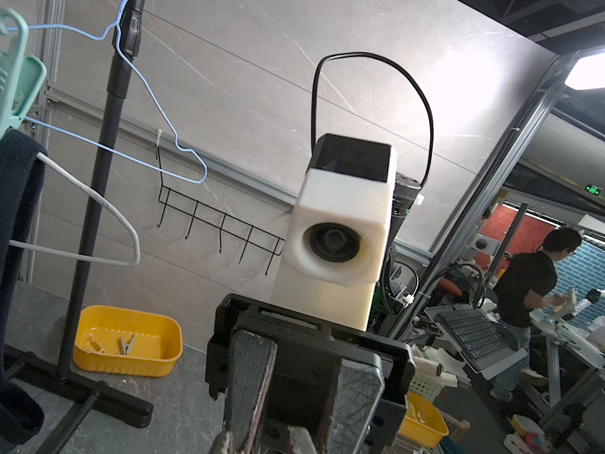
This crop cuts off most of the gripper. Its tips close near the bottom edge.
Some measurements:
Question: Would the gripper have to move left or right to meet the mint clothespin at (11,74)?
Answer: Left

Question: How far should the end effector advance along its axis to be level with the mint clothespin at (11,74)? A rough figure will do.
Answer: 13 centimetres

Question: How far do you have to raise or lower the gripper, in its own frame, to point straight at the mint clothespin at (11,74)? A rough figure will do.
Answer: Up by 10 centimetres

